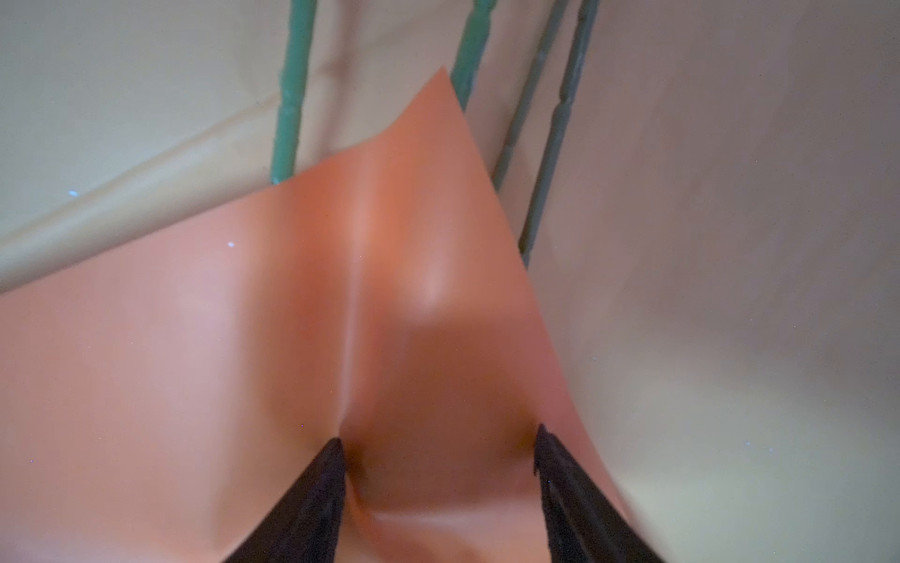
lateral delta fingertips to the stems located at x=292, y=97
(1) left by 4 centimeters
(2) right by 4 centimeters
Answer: 1
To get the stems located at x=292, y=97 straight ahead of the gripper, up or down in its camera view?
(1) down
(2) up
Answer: 2
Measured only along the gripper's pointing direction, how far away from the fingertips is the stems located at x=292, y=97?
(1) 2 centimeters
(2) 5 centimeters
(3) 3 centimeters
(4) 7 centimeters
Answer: 3
